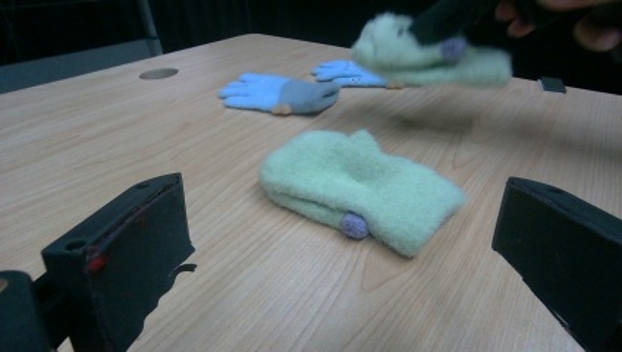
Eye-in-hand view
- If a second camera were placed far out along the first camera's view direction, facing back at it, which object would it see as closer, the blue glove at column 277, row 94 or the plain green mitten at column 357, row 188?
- the blue glove
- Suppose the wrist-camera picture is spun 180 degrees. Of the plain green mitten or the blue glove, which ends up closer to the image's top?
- the plain green mitten
